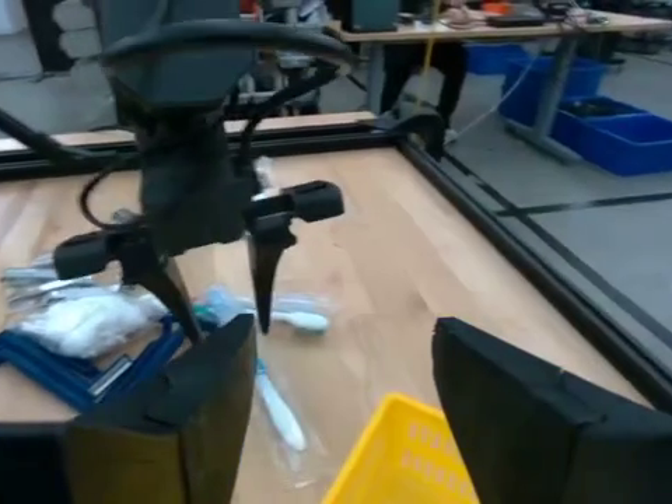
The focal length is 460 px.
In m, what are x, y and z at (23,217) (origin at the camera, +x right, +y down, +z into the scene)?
(-0.393, -0.043, 0.533)

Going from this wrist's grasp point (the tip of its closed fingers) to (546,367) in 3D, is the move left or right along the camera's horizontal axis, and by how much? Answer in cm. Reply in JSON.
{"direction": "right", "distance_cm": 3.4}

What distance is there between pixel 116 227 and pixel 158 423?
0.876 feet

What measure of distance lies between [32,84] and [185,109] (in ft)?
14.51

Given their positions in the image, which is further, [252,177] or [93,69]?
[93,69]

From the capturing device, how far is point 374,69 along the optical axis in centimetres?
259.0

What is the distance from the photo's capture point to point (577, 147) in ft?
9.76

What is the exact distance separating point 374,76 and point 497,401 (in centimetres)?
274.4

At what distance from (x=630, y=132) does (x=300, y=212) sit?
3.31 m

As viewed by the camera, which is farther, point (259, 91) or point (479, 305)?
point (259, 91)

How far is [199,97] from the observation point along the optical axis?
19.7 centimetres

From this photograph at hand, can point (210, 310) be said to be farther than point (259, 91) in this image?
No

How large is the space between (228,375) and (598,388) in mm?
58

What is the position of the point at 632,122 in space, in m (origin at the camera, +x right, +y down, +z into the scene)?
(1.812, -0.798, 2.927)

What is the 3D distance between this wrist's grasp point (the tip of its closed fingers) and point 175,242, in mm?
163

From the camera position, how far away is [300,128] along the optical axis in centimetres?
77.1

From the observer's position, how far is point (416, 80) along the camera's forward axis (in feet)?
9.15

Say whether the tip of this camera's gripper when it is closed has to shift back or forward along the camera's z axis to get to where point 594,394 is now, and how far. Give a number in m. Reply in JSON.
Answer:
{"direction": "back", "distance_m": 0.041}

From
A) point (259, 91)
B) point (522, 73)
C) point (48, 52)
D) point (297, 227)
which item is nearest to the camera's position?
point (297, 227)

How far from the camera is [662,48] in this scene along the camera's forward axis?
538.0 centimetres

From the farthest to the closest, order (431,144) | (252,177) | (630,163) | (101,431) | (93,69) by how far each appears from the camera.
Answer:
(630,163), (93,69), (431,144), (252,177), (101,431)

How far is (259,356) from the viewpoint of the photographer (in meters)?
0.37

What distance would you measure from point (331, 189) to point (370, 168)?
39.5cm

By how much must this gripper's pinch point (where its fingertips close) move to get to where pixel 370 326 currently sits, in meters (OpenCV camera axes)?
(0.028, 0.047, 0.296)

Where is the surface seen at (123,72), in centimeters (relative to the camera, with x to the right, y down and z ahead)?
(-8.9, -7.5, 18.2)

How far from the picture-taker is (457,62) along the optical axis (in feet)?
8.83

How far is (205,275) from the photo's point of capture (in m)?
0.46
